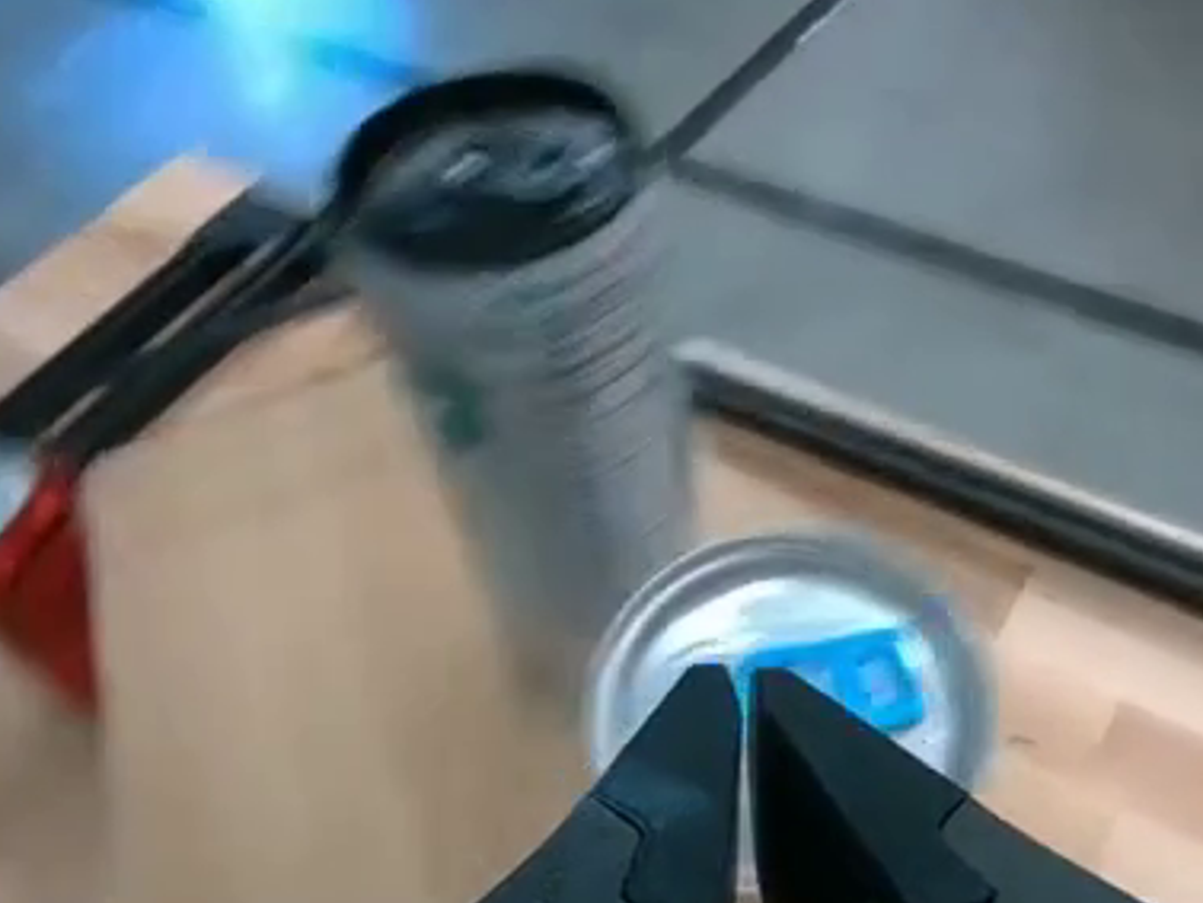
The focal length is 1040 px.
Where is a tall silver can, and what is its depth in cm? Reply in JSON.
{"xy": [499, 253], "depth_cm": 16.0}
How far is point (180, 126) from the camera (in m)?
2.201
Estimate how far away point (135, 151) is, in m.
2.161
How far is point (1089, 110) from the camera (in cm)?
198.1
